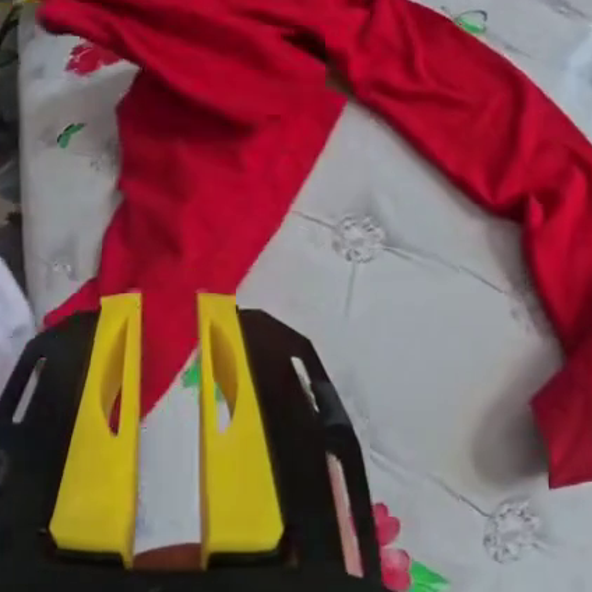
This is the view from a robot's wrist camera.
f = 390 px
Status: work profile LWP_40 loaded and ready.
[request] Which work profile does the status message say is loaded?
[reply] The loaded work profile is LWP_40.
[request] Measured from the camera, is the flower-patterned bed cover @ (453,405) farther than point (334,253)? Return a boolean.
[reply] false
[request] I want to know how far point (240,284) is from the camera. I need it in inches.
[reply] 10.4
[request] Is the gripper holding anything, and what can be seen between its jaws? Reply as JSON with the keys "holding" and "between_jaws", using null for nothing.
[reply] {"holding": null, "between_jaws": "part of the red fabric"}
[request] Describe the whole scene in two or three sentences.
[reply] A piece of red fabric lies loosely in a curved shape across a pale surface printed with flowers and green leaves. A black gripper with two yellow jaws reaches in from the bottom left. The jaws are apart, with part of the red fabric seen in the gap between them.
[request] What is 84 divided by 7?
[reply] 84 divided by 7 is 12.
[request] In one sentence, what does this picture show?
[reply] The picture shows a black and yellow gripper over a piece of red fabric lying on a pale, flower-patterned cover.
